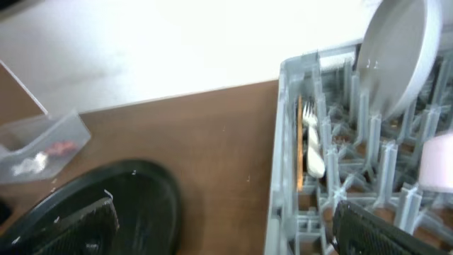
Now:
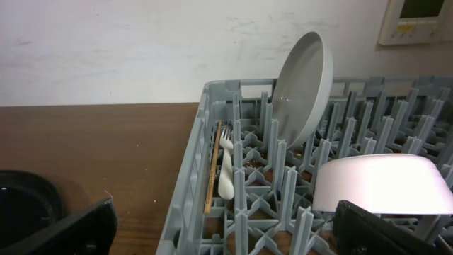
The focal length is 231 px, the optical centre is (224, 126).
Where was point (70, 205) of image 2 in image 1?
[180, 185]
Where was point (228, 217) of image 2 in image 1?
[320, 195]
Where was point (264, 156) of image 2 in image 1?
[352, 131]
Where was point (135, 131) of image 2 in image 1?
[218, 117]
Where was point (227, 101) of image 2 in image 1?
[305, 77]
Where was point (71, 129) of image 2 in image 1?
[167, 121]
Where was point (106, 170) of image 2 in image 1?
[201, 154]
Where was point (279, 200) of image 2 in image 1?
[375, 178]
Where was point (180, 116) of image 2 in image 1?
[257, 97]
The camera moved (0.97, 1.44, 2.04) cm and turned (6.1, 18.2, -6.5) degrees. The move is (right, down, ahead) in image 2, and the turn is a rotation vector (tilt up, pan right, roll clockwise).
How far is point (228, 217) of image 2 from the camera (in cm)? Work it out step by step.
Same point in image 1: (320, 195)
Lens distortion: small
With the camera's turn undone = (320, 195) rotated by (-6.1, -18.2, 6.5) degrees = (234, 223)
Parallax in x = 234 - 228 = 6 px, too small to triangulate
Depth by eye: about 29.2 cm
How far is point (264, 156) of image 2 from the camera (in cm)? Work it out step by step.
Same point in image 1: (352, 131)
Lens distortion: small
With the camera's turn undone = (352, 131) rotated by (-6.1, -18.2, 6.5) degrees = (266, 163)
Parallax in y = 163 - 156 = 7 px, too small to triangulate
Depth by eye: about 39.3 cm
